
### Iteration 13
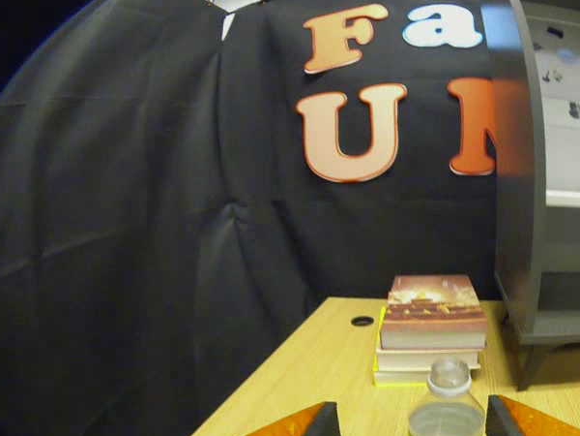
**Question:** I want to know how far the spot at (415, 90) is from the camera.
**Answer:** Approximately 0.73 m


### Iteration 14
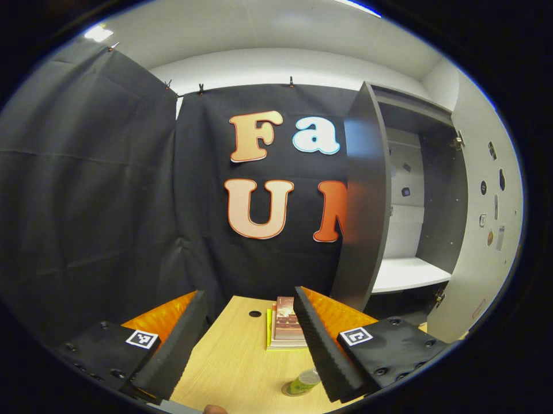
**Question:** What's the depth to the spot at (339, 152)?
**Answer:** Approximately 0.81 m

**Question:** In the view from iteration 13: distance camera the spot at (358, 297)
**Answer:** Approximately 0.84 m

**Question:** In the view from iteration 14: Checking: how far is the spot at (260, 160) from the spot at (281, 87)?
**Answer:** Approximately 0.54 m

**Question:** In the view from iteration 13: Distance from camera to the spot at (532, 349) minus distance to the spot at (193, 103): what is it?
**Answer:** Approximately -0.60 m

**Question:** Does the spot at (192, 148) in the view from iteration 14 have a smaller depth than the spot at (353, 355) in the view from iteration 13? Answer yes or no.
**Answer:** No

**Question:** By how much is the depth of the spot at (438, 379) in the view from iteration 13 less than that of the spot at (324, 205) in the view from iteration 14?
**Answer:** 0.63 m

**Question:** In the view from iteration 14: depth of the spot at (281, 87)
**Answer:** Approximately 0.85 m

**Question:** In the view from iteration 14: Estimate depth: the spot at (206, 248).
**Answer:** Approximately 0.86 m

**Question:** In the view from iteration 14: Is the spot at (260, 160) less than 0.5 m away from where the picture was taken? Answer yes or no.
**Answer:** No

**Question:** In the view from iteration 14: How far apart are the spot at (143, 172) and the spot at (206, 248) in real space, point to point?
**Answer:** Approximately 0.52 m

